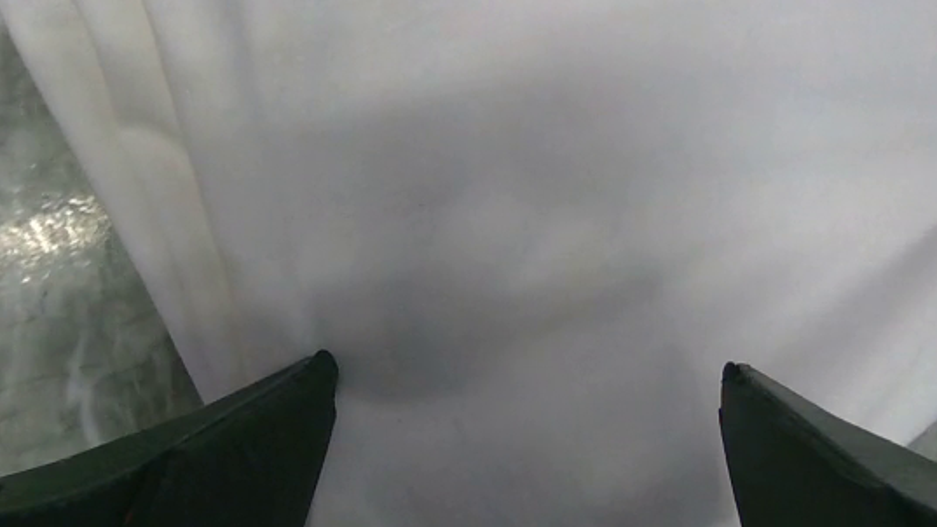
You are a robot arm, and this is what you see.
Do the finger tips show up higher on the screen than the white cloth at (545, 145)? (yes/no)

No.

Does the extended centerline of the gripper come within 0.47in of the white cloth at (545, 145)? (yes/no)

No.

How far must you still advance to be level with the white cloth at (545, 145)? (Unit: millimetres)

Looks like 50mm.

